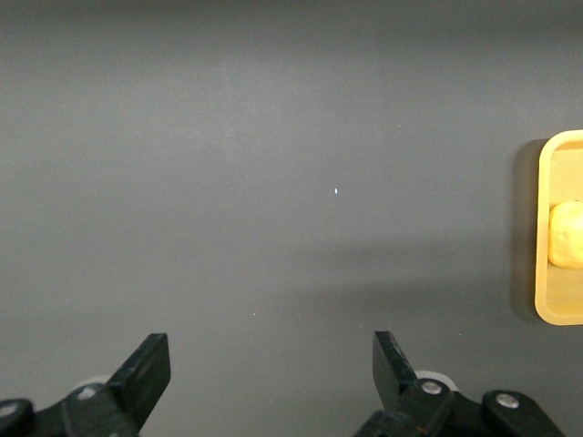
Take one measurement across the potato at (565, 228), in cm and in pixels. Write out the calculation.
Real size ≈ 8.7 cm
Edge pixels: (565, 202), (565, 267)
Apparent size = 267 − 202 = 65 px
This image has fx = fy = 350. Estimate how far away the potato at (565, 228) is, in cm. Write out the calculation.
Distance from the camera = focal length × real size / apparent size = 350 × 8.7 / 65 = 46.8 cm
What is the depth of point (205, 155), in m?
0.497
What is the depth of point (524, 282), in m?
0.508
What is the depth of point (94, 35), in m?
0.479
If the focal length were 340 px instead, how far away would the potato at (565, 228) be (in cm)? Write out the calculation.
Distance from the camera = focal length × real size / apparent size = 340 × 8.7 / 65 = 45.5 cm
